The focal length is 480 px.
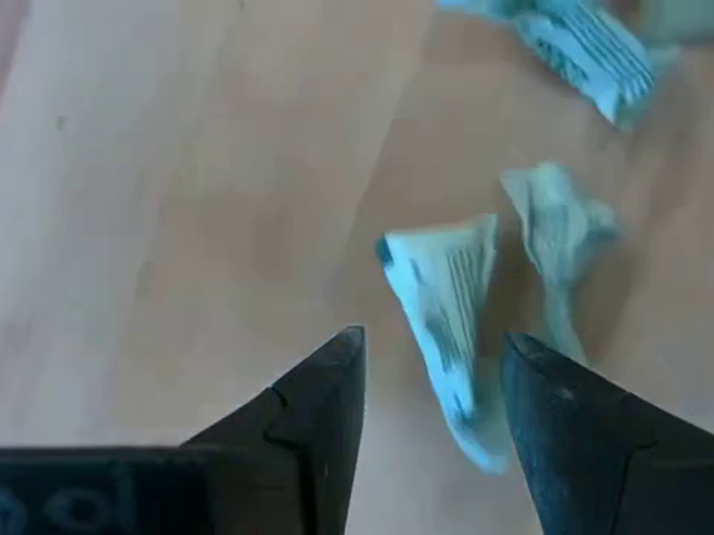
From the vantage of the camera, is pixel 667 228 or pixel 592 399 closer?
pixel 592 399

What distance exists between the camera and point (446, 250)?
4.16 inches

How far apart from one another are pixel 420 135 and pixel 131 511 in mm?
96

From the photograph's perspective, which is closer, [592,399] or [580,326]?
[592,399]

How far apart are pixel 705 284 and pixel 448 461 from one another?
78mm

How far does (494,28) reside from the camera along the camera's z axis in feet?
0.359

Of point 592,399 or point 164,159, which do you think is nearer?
point 592,399

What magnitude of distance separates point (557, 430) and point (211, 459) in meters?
0.064

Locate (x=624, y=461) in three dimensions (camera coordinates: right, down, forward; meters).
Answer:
(0.036, 0.026, 0.062)

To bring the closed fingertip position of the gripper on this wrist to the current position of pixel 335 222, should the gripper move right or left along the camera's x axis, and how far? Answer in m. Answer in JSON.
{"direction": "left", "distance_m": 0.024}

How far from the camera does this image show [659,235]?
111mm

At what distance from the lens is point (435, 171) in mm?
114

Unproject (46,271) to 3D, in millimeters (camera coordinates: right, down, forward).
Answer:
(-75, 1, 123)

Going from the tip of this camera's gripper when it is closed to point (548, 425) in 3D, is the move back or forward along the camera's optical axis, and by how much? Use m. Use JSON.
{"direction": "back", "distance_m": 0.023}

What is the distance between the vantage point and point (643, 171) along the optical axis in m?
0.110

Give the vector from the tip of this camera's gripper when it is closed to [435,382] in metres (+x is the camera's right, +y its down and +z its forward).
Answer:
(-0.001, 0.007, 0.004)

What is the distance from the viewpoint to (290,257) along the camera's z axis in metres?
0.118

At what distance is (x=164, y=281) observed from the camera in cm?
12.1

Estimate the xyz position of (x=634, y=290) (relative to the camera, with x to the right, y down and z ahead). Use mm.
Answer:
(68, 6, 113)

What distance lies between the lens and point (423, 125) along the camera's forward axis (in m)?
0.113

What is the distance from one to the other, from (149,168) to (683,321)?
135 mm

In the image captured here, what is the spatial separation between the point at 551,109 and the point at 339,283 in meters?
0.065

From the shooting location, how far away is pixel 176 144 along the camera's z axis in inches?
4.63

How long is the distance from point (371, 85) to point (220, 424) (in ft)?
0.269

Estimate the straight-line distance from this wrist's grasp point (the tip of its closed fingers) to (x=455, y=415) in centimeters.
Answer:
1.7
